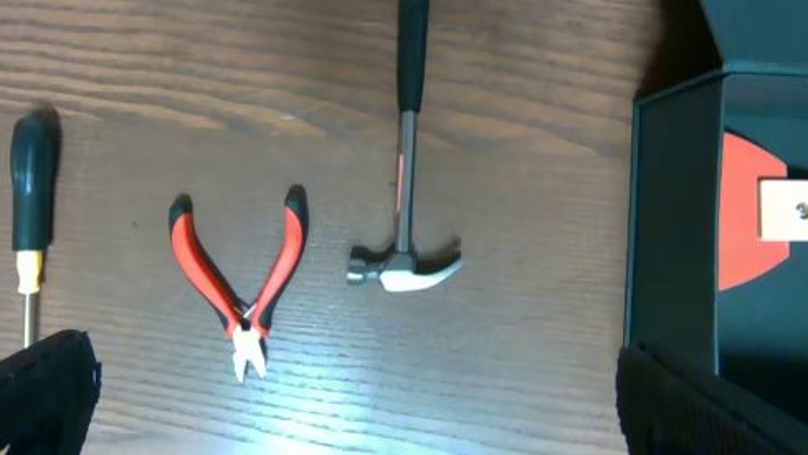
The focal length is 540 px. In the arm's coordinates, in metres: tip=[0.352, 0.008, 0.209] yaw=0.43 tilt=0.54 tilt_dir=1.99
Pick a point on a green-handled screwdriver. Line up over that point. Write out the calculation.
Green-handled screwdriver: pixel (32, 209)
Spot straight below the gripper: (354, 266)
Gap right in the image ≈ -0.182 m
Gap up in the image ≈ 0.032 m
Image right, in the arm's axes = (cos(yaw), sin(yaw)) = (cos(0.43), sin(0.43)) = (0.909, 0.417)
Image up, in the arm's axes = (-sin(yaw), cos(yaw)) = (-0.417, 0.909)
Move = gap right * image right + gap up * image up = -0.182 * (0.909, 0.417) + 0.032 * (-0.417, 0.909) = (-0.179, -0.047) m
New position = tip + move = (0.352, 0.008) + (-0.179, -0.047) = (0.173, -0.039) m
Length of the move = sqrt((-0.179)^2 + (-0.047)^2) = 0.185 m
Already lined up (within 0.02 m)? 0.185 >= 0.02, so no
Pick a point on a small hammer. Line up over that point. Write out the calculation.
Small hammer: pixel (404, 176)
Spot straight below the gripper: (354, 266)
Gap right in the image ≈ 0.030 m
Gap up in the image ≈ 0.052 m
Image right, in the arm's axes = (cos(yaw), sin(yaw)) = (cos(0.43), sin(0.43)) = (0.909, 0.417)
Image up, in the arm's axes = (-sin(yaw), cos(yaw)) = (-0.417, 0.909)
Move = gap right * image right + gap up * image up = 0.030 * (0.909, 0.417) + 0.052 * (-0.417, 0.909) = (0.006, 0.060) m
New position = tip + move = (0.352, 0.008) + (0.006, 0.060) = (0.358, 0.068) m
Length of the move = sqrt(0.006^2 + 0.060^2) = 0.060 m
Already lined up (within 0.02 m)? 0.060 >= 0.02, so no
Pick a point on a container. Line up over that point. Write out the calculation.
Container: pixel (678, 209)
Spot straight below the gripper: (354, 266)
Gap right in the image ≈ 0.161 m
Gap up in the image ≈ 0.033 m
Image right, in the arm's axes = (cos(yaw), sin(yaw)) = (cos(0.43), sin(0.43)) = (0.909, 0.417)
Image up, in the arm's axes = (-sin(yaw), cos(yaw)) = (-0.417, 0.909)
Move = gap right * image right + gap up * image up = 0.161 * (0.909, 0.417) + 0.033 * (-0.417, 0.909) = (0.133, 0.097) m
New position = tip + move = (0.352, 0.008) + (0.133, 0.097) = (0.485, 0.105) m
Length of the move = sqrt(0.133^2 + 0.097^2) = 0.165 m
Already lined up (within 0.02 m)? 0.165 >= 0.02, so no
